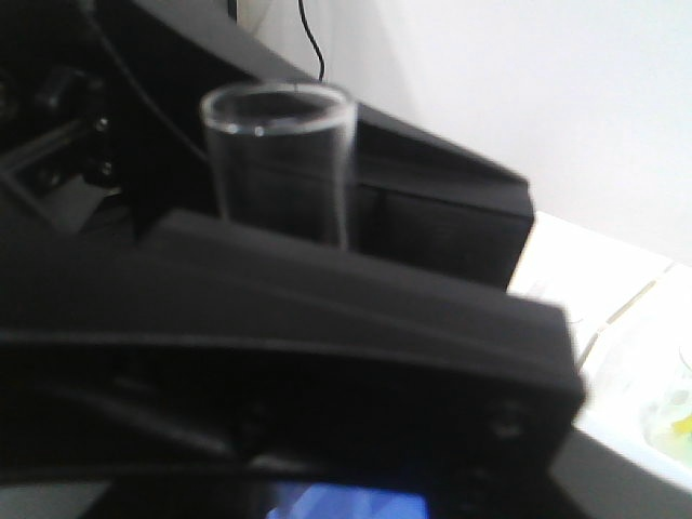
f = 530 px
The point at column 320, row 428 has a depth from the camera of 7 cm.
The point at column 665, row 425 has a depth from the camera of 47 cm.
The point at column 348, row 438 has a depth from the camera of 7 cm.
The point at column 502, row 448 has a depth from the camera of 7 cm.
The point at column 217, row 23 has a depth from the camera of 12 cm.
The point at column 596, row 361 has a depth from the camera of 44 cm.
